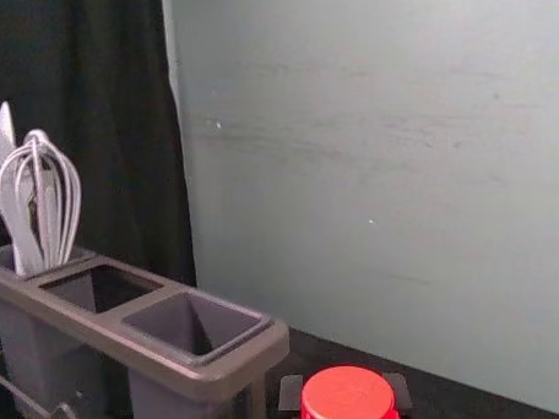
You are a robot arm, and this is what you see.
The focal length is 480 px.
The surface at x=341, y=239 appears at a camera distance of 32.9 inches.
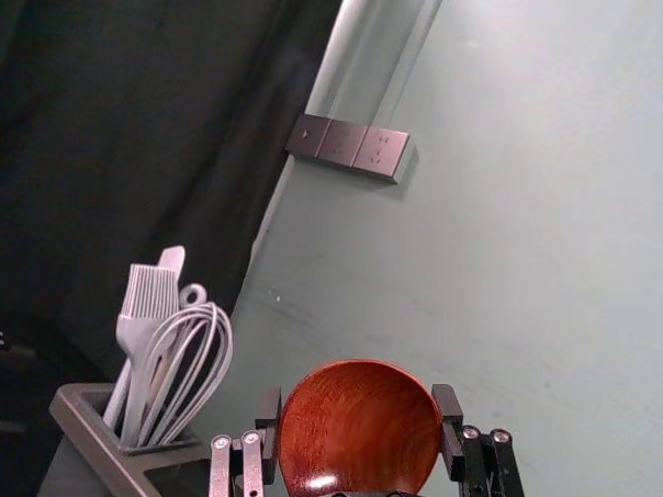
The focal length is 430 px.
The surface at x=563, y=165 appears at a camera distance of 26.8 inches.
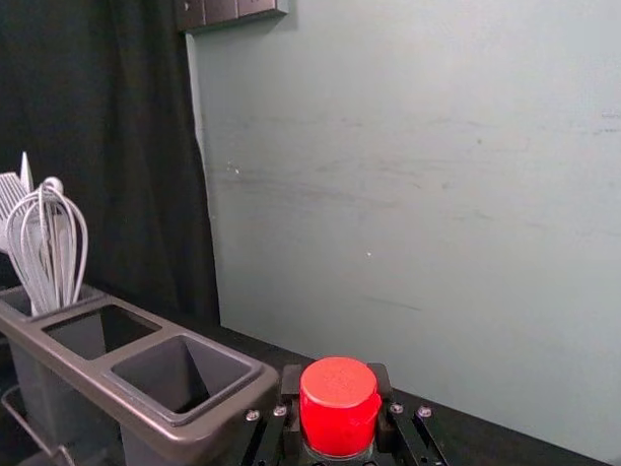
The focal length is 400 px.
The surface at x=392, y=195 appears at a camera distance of 27.7 inches.
